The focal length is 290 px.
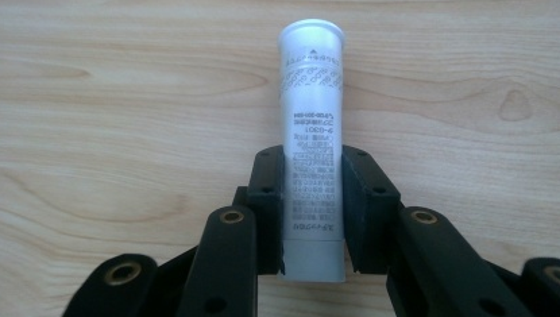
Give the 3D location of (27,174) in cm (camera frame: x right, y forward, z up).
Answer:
(-12.2, 14.1, -0.8)

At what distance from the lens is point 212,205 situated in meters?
0.12

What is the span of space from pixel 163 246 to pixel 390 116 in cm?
10.9

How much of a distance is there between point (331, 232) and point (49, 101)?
0.16 m

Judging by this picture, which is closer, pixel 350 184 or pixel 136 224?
pixel 350 184

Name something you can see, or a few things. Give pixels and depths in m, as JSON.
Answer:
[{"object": "white tube", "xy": [313, 140], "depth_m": 0.092}, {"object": "table", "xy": [97, 99], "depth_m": 0.150}]

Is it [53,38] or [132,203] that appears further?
[53,38]

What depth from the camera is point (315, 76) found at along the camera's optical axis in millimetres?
90

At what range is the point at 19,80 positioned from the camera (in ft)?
0.53

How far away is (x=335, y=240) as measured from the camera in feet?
0.28

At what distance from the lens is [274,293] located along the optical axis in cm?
10.8

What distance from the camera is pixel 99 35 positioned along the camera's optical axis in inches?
6.48

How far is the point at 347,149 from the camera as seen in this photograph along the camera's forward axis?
96 millimetres

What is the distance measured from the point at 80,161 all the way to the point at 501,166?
0.598ft

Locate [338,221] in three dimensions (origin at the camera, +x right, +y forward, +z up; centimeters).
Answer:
(1.7, 8.7, -1.9)

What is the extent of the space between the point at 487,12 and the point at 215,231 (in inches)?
6.07

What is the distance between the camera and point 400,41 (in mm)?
136

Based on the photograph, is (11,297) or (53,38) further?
(53,38)
